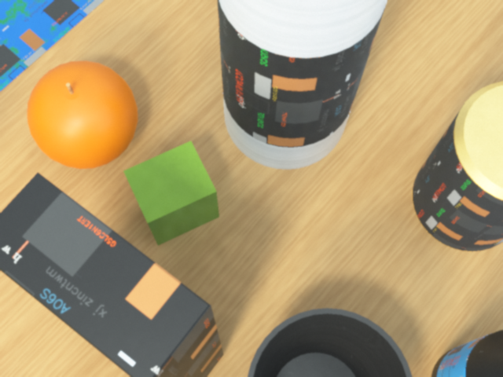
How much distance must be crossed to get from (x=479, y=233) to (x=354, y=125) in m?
0.122

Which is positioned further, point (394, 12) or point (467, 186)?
point (394, 12)

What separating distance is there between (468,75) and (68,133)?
28.9 centimetres

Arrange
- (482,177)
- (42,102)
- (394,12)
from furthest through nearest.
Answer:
(394,12)
(42,102)
(482,177)

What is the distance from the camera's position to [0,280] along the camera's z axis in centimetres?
46.2

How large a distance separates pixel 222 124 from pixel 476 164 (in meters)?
0.192

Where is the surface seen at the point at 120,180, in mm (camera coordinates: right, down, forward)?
(-91, -6, 486)

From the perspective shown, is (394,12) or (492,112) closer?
(492,112)

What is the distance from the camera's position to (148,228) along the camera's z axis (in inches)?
18.70

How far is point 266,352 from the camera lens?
0.382 m

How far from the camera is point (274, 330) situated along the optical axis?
0.378m

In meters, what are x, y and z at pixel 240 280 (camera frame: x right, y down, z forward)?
(-0.008, 0.061, 0.464)

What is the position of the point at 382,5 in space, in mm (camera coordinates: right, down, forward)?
(63, -88, 335)

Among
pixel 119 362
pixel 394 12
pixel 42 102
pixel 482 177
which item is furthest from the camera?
pixel 394 12

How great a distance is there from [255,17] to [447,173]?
0.153 meters

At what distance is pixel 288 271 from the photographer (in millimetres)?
466

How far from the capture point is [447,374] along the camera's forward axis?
1.337 feet

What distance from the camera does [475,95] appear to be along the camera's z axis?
15.40 inches

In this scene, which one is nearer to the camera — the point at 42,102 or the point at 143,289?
the point at 143,289

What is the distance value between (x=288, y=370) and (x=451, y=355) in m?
0.100

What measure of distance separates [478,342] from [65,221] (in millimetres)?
231

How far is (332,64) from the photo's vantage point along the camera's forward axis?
1.165ft

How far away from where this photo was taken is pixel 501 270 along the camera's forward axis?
468 millimetres
